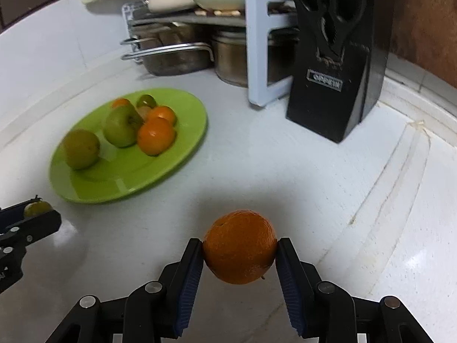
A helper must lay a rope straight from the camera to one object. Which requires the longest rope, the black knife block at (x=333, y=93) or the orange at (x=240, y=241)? the black knife block
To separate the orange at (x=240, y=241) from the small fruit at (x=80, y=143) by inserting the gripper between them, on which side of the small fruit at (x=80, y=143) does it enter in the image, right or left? right
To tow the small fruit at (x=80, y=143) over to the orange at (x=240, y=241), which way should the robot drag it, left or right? right
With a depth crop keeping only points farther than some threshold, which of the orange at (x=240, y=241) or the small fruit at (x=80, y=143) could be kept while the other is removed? the small fruit
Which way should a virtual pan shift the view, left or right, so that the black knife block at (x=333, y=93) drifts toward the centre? right
